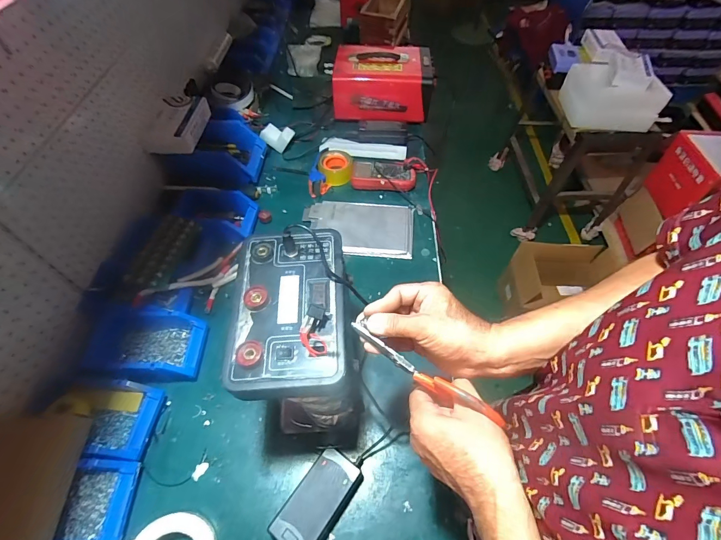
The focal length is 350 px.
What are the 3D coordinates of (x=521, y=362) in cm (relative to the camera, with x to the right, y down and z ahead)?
(15.9, 9.1, 34.7)

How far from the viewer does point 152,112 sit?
880 millimetres

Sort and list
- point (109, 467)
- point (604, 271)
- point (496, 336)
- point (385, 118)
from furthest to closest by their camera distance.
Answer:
point (604, 271) > point (385, 118) > point (109, 467) > point (496, 336)

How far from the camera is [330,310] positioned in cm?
44.0

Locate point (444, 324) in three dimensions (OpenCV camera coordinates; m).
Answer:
(0.085, 0.055, 0.355)

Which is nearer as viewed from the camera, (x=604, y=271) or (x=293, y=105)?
(x=293, y=105)

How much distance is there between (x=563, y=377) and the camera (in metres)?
0.296

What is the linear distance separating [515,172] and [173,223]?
2020mm

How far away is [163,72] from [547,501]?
1174 millimetres

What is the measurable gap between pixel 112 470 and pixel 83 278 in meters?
0.361

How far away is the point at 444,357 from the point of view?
0.353 metres

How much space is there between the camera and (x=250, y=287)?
0.451 metres

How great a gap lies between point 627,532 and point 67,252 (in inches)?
33.24

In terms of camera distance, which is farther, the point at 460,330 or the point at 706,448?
the point at 460,330

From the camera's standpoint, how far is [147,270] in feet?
2.299

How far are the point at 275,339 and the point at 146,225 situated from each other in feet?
1.664

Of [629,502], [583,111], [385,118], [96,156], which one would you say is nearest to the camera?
[629,502]

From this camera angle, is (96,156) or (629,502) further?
(96,156)

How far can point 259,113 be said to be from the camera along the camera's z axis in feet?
3.714

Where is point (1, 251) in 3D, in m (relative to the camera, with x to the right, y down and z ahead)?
(-0.540, -0.028, 0.530)

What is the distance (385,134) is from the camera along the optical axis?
3.495 ft

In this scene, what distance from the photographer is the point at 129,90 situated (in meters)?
0.802

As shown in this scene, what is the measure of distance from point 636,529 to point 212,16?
4.931 ft
